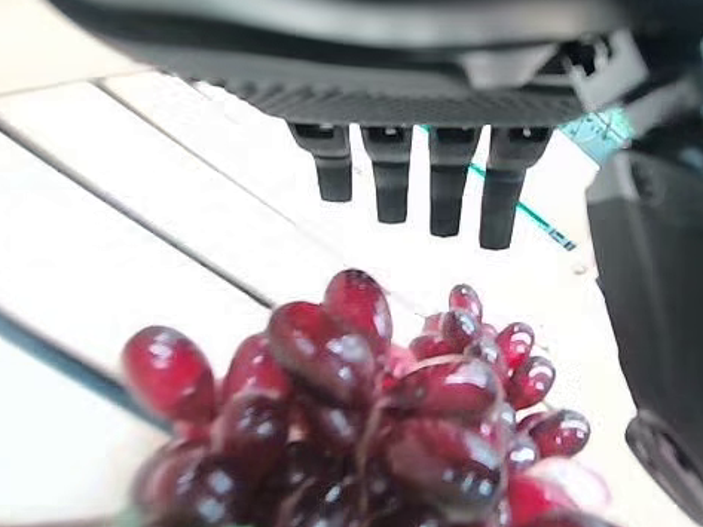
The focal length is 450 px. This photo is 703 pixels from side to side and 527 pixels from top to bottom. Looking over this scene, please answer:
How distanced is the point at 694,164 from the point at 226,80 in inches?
2.56

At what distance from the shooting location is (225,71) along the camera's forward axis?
6.5 centimetres

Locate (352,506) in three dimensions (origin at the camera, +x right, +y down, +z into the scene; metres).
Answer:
(0.001, 0.048, 0.089)

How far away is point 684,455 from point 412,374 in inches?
2.23

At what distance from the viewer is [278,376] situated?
0.105m

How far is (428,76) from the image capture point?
0.201 ft

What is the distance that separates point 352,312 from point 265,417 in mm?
34

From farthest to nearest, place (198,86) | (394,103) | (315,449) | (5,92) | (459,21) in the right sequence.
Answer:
(198,86)
(5,92)
(315,449)
(394,103)
(459,21)

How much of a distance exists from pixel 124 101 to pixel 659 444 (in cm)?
25.6

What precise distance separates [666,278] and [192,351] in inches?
4.19

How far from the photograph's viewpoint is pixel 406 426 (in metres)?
0.094

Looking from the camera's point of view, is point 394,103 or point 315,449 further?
point 315,449

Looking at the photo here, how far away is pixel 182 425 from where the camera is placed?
0.115m

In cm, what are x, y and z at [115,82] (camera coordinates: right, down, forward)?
(-11.7, -9.1, 24.3)

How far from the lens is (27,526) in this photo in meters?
0.107

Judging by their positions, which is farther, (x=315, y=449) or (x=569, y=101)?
(x=315, y=449)

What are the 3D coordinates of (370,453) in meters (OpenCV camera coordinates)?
(0.004, 0.040, 0.095)

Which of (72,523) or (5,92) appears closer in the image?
(72,523)

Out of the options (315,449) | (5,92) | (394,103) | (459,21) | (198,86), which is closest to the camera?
(459,21)

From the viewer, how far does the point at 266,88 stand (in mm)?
70

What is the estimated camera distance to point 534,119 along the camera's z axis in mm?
74

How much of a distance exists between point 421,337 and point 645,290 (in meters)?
0.077

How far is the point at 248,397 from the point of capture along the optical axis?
0.103 metres
